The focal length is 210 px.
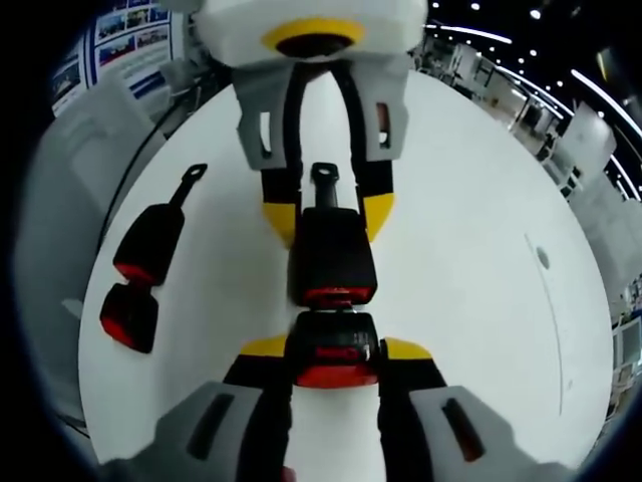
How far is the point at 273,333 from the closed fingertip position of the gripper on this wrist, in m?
0.04

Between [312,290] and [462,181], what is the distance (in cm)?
28.0

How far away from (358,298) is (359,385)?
54mm

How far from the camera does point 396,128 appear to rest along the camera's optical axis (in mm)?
99

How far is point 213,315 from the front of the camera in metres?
0.13

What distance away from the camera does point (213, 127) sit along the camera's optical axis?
0.27 meters

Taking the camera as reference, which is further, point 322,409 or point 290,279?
point 290,279

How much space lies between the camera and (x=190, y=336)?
0.12 metres

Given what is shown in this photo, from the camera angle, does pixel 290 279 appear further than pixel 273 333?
Yes

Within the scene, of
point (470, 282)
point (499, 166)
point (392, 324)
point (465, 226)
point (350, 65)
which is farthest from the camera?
point (499, 166)

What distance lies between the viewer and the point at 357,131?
0.10 m

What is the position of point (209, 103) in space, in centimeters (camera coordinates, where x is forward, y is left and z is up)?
(34.0, 26.4, 31.7)

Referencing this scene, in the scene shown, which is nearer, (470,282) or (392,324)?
(392,324)

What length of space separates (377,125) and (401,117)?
0.048 ft

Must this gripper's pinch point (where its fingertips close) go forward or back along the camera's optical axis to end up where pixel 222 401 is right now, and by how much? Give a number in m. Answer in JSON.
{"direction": "back", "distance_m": 0.076}

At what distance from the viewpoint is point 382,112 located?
0.10 m

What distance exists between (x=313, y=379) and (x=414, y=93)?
78.1 centimetres

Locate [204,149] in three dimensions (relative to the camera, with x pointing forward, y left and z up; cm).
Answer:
(23.7, 17.1, 13.5)

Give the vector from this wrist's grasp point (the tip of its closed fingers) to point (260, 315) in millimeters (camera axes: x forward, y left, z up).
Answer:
(11, 51, 14)

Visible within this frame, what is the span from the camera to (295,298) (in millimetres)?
147

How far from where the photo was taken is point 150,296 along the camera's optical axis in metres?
0.12

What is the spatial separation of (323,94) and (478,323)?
0.49 m

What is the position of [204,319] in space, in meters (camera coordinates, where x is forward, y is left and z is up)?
(0.128, 0.089, -0.053)

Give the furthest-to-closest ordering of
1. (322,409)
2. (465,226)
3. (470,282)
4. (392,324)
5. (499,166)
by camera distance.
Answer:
(499,166) → (465,226) → (470,282) → (392,324) → (322,409)

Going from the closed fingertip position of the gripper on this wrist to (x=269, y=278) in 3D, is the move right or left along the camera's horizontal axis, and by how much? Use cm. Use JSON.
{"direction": "left", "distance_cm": 4.7}

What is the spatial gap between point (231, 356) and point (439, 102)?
834mm

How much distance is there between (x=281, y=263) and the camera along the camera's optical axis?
16.0 centimetres
